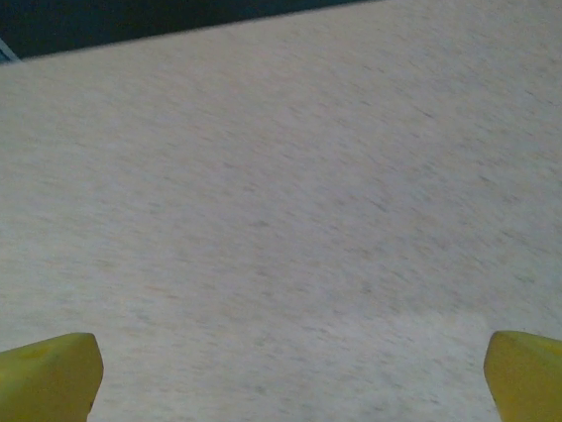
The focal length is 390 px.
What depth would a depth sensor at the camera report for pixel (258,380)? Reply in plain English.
Looks like 268 millimetres.
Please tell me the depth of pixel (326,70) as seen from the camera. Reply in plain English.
I'd say 404 millimetres.
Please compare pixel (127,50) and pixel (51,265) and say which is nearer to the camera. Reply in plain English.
Pixel (51,265) is in front.
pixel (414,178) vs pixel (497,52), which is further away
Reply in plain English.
Pixel (497,52) sits farther back.
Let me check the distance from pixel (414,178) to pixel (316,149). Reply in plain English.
Somewhere around 91 millimetres.
